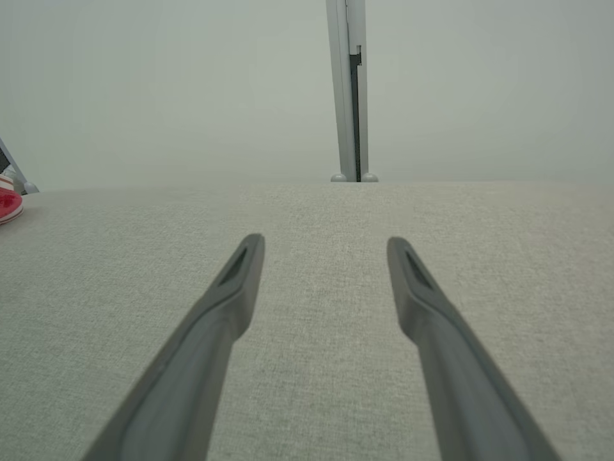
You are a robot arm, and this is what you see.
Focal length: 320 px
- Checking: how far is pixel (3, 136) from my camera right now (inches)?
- 36.0 inches
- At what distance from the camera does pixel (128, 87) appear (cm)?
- 73.2 centimeters
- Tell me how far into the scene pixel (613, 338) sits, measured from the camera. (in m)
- 0.180 meters
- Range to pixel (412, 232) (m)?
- 0.294 meters
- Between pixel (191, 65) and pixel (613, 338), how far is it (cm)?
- 77.6 centimeters
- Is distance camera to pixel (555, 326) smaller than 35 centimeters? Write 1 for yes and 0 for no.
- 1
